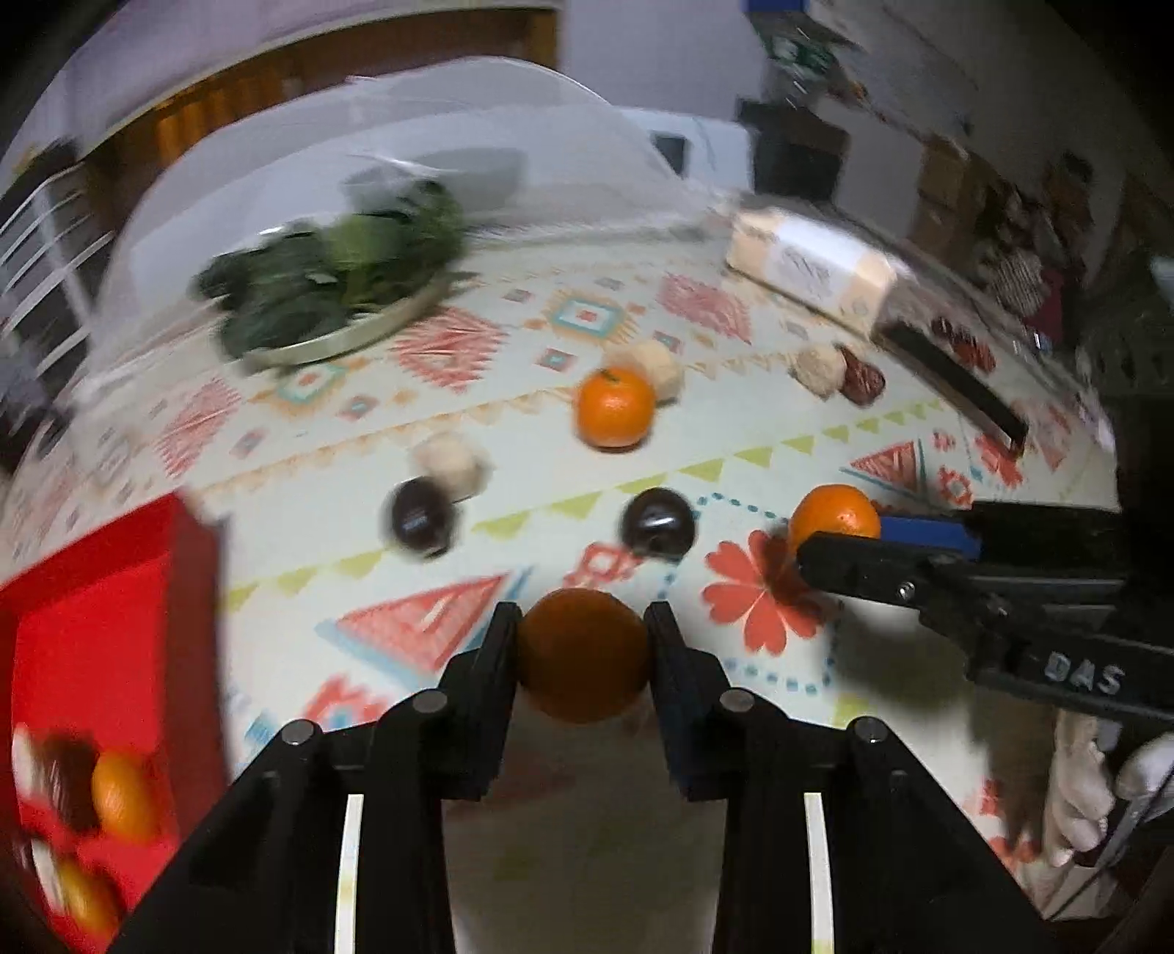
What does the dark fruit at (658, 525) measure across (meters)? 0.027 meters
